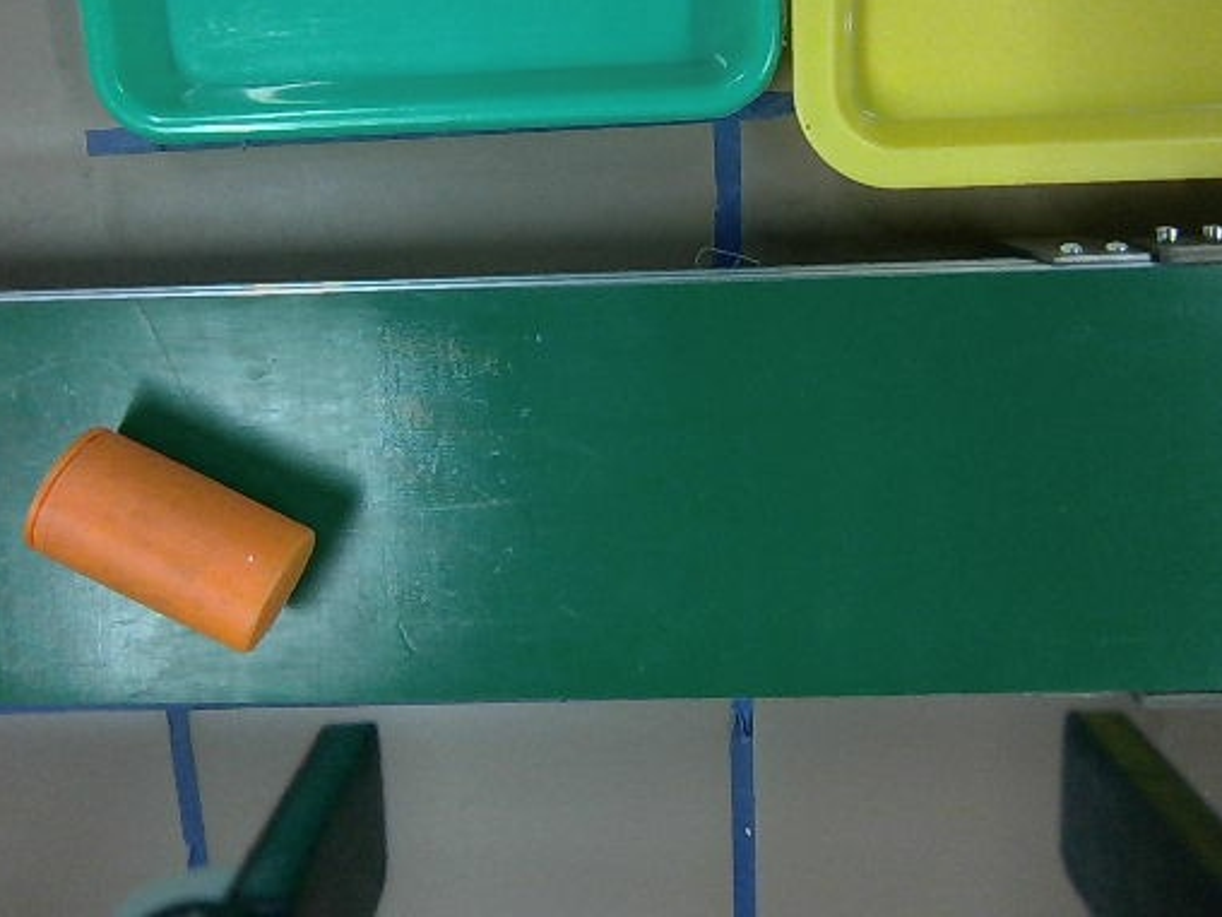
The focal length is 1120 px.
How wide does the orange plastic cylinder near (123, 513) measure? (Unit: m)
0.045 m
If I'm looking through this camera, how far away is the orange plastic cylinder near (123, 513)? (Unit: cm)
36.5 cm
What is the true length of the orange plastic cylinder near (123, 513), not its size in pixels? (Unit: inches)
3.4 in
